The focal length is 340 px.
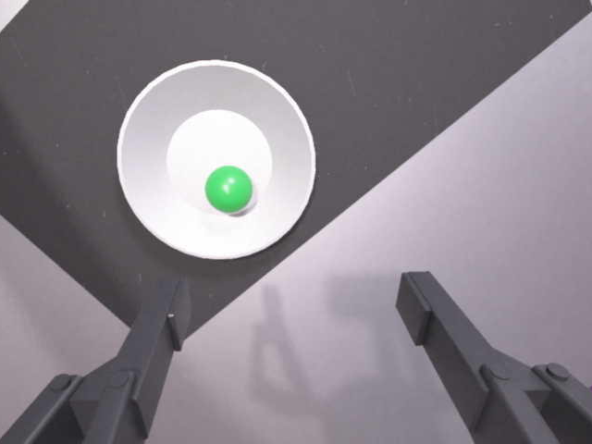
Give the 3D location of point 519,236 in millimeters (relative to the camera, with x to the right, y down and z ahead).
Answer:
(231, 15, 380)

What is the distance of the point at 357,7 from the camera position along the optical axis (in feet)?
0.984

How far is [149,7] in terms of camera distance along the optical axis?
278mm

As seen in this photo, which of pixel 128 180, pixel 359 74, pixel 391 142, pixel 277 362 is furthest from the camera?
pixel 277 362

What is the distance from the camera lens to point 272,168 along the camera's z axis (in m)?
0.323

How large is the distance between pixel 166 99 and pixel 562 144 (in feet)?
1.236

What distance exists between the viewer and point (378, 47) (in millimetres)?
311

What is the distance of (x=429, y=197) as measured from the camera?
1.167 feet

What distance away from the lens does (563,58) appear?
33.5 centimetres

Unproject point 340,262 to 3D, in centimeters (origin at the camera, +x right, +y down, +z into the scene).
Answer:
(4.5, 4.2, 36.3)

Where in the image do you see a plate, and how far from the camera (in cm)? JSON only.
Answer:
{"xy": [208, 136], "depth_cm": 30.8}

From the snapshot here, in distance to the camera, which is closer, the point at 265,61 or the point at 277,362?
the point at 265,61

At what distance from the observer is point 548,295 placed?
0.405 meters

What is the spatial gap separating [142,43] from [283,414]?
0.419 meters

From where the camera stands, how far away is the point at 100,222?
0.320 m

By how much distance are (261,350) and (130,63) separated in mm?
313

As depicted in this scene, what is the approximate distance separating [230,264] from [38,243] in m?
0.190

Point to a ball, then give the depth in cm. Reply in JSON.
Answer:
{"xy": [228, 189], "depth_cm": 28.1}
